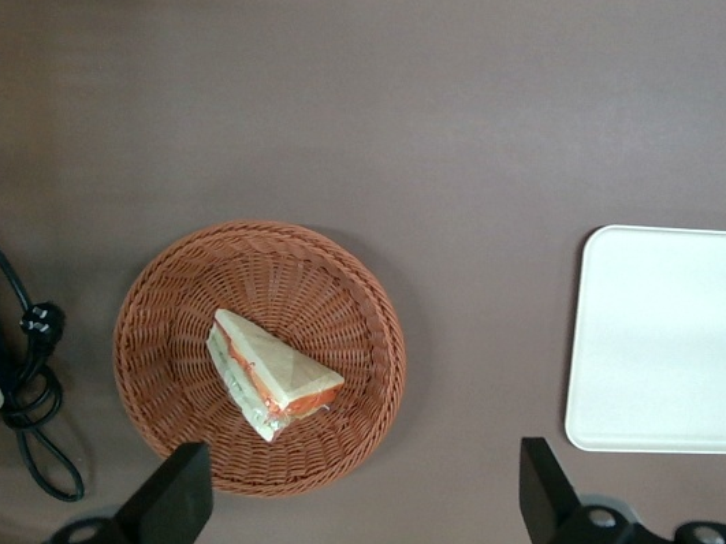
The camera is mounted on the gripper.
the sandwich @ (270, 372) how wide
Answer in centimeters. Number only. 7.9
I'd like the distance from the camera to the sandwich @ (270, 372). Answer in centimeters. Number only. 48.4
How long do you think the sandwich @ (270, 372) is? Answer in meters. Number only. 0.129
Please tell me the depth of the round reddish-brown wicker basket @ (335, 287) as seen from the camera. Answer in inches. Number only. 22.2
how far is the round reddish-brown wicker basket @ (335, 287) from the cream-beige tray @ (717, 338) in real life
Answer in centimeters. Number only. 43.9
